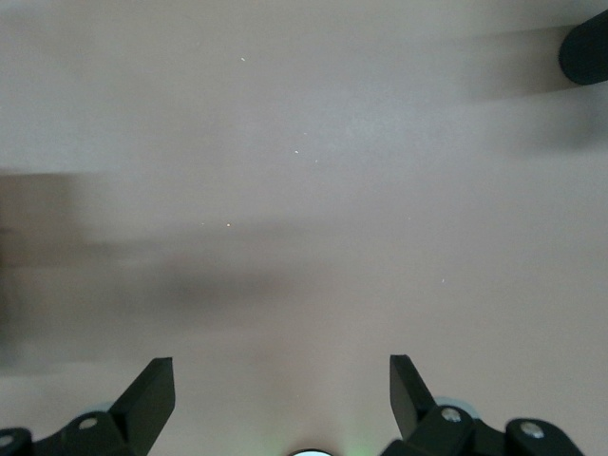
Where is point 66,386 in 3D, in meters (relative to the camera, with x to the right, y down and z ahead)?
(-0.467, 0.305, 0.708)

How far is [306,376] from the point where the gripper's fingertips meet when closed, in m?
0.57

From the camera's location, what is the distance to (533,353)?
0.68 m

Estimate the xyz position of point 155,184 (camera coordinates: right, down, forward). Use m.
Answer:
(-0.261, -0.077, 0.633)

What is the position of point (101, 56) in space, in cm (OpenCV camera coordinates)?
(-33.7, -28.4, 59.7)

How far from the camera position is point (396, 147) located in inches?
24.18

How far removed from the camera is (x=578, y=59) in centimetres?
54.7

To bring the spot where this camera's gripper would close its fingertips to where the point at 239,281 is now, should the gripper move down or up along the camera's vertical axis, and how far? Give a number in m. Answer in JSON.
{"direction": "down", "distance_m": 0.034}

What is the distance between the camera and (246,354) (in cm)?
68.7

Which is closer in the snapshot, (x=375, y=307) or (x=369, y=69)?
(x=369, y=69)

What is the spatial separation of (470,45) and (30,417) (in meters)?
1.06

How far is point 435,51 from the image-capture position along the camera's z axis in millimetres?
586

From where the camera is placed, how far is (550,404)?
693mm

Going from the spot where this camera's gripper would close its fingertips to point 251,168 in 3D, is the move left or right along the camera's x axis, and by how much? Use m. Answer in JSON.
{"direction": "left", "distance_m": 0.083}

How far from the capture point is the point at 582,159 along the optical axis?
61.0 centimetres

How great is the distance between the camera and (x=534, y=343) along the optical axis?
0.67m

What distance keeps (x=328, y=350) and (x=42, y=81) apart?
677 millimetres

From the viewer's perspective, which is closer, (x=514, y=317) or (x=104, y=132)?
(x=104, y=132)

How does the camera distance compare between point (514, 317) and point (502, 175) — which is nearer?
point (502, 175)

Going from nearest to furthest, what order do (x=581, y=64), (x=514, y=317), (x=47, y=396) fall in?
(x=581, y=64) < (x=514, y=317) < (x=47, y=396)

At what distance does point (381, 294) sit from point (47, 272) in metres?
0.61

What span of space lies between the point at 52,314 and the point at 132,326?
152mm

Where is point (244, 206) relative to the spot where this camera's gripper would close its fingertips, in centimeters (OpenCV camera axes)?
(-9.6, -9.9, 47.3)

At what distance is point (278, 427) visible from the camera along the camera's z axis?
2.343 ft

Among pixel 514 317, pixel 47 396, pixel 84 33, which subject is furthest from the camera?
pixel 47 396

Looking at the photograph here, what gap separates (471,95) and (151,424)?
637 mm

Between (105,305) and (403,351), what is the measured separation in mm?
557
